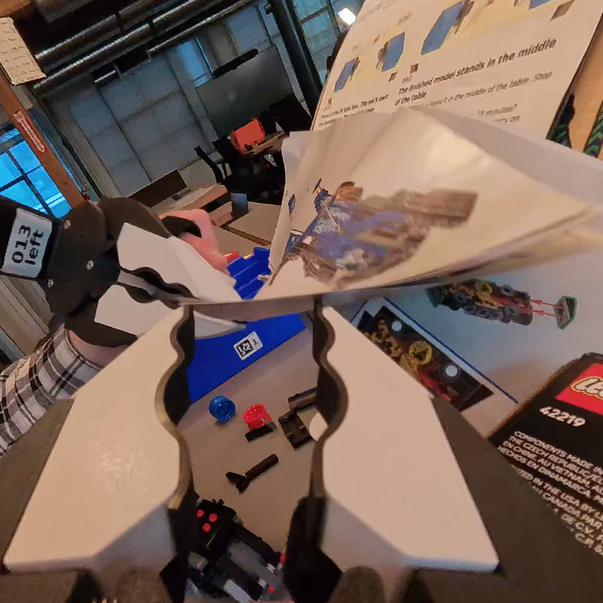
depth from camera for the spot at pixel (136, 486)
In centimeters, please. Return JSON. -> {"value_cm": 6.6}
For the blue wheel at (220, 407) and the printed poster at (488, 6), whose distance to the camera is larger? Return JSON. -> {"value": "blue wheel"}
The spot at pixel (514, 452) to the blue wheel at (220, 407), how far? In centimeters, please. Return JSON. -> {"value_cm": 45.5}
